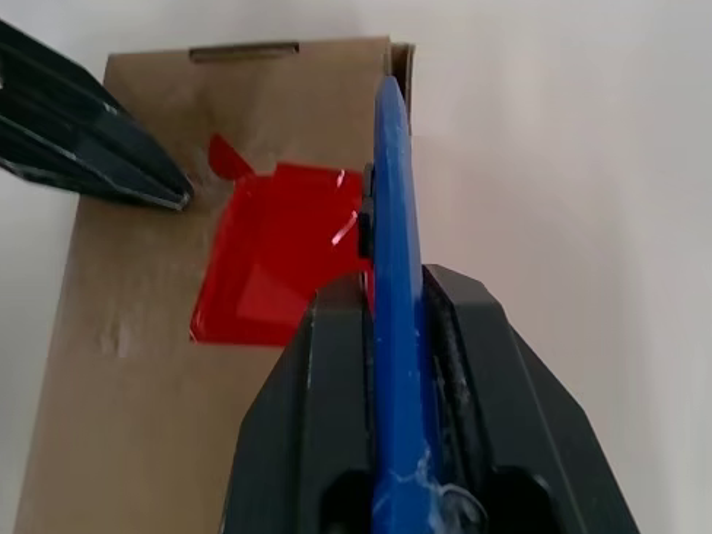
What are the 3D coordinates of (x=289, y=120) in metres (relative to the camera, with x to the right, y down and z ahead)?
(-0.019, -0.041, 0.160)

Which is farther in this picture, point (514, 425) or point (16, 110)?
point (16, 110)

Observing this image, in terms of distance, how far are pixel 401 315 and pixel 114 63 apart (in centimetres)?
14.5

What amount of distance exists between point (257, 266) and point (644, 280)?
14.0 cm

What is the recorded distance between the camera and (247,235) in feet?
0.495

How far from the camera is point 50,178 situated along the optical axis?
143mm

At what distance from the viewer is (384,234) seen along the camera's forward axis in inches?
3.49

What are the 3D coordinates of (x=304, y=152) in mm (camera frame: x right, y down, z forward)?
(-14, -31, 156)

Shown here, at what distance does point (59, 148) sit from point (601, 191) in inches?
7.17

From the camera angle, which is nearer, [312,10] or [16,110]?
[16,110]

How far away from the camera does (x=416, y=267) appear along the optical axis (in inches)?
3.29

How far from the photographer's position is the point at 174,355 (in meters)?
0.146

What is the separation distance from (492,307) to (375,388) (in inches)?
0.78

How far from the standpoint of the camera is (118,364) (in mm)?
148

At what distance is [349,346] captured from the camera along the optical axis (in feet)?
0.225

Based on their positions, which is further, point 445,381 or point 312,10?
point 312,10

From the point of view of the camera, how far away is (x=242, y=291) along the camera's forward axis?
5.80 inches
